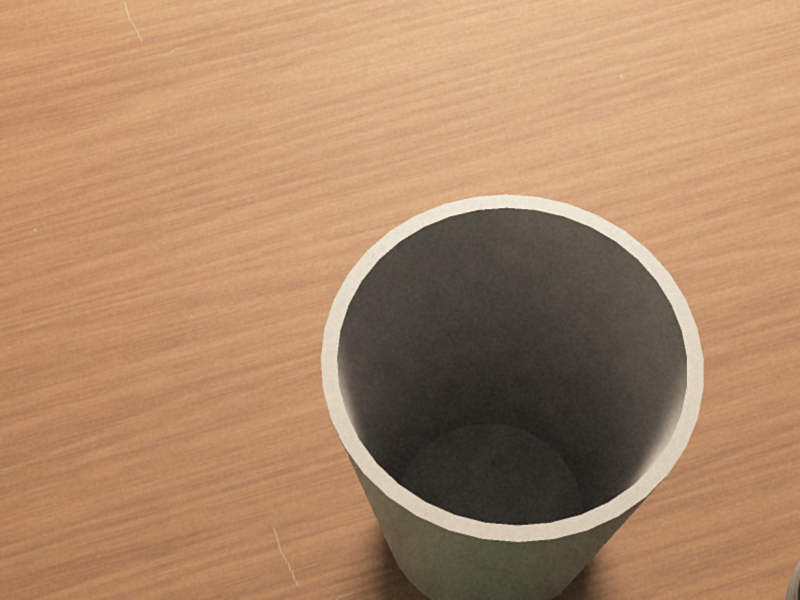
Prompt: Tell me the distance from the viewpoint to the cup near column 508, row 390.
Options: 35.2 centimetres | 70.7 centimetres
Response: 35.2 centimetres

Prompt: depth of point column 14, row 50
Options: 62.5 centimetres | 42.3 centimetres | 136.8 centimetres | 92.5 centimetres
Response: 42.3 centimetres

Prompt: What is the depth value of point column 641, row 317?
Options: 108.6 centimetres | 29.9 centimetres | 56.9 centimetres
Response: 29.9 centimetres

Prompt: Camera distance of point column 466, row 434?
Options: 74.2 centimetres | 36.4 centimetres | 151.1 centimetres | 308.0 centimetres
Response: 36.4 centimetres

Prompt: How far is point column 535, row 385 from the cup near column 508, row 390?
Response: 0.8 centimetres.

